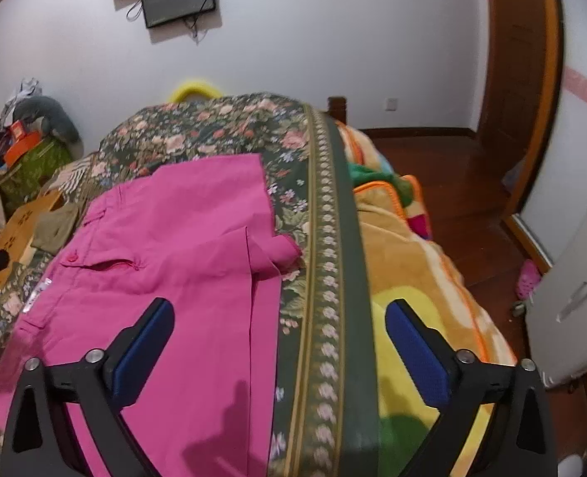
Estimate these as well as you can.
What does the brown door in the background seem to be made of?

Wood

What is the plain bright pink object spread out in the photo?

It is a piece of clothing laid out flat.

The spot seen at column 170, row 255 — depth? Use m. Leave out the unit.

0.256

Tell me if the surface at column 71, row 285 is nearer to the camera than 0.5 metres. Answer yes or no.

yes

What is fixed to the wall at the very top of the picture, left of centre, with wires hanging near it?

A dark box-like device

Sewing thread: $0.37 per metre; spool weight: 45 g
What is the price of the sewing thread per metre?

$0.37 per metre

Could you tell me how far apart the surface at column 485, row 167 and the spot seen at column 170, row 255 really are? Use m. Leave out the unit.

1.999

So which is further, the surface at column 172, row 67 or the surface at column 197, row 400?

surface at column 172, row 67

